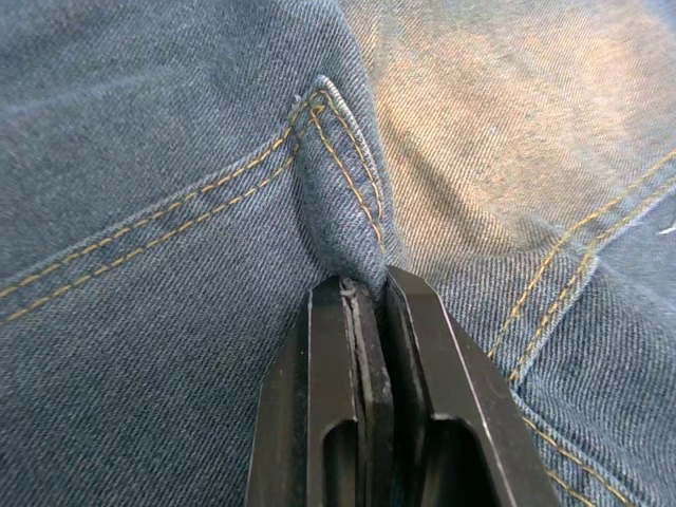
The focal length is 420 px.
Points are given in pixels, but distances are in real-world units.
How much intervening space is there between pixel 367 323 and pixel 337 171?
37mm

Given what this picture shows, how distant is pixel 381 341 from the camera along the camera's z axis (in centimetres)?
7.6

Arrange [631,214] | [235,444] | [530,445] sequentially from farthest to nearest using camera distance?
[631,214] > [235,444] > [530,445]

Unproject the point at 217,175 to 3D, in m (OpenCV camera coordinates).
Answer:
(-0.027, -0.016, 0.091)

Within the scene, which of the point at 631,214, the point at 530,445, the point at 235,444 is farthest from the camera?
the point at 631,214

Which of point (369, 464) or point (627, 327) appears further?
point (627, 327)

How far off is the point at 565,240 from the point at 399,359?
69 mm

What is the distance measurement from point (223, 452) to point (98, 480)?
2.1 cm

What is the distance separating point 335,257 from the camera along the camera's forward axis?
89 millimetres

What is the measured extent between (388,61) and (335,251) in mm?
68

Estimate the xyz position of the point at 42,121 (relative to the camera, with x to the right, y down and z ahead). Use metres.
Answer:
(-0.062, -0.027, 0.085)

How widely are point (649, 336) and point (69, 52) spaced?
147 millimetres

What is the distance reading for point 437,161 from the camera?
0.383 ft

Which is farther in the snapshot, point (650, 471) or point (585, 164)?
point (585, 164)

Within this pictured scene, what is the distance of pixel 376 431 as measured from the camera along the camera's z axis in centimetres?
6.2

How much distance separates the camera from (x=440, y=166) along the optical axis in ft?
0.382

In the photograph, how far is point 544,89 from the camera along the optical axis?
5.53 inches

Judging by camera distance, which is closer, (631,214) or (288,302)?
(288,302)

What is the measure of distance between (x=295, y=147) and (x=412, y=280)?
41 mm

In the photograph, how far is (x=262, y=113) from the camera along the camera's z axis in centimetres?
9.6

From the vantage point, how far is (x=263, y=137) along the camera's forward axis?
9.5 cm

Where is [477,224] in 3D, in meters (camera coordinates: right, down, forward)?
(0.037, -0.007, 0.110)

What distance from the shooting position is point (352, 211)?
0.300 ft
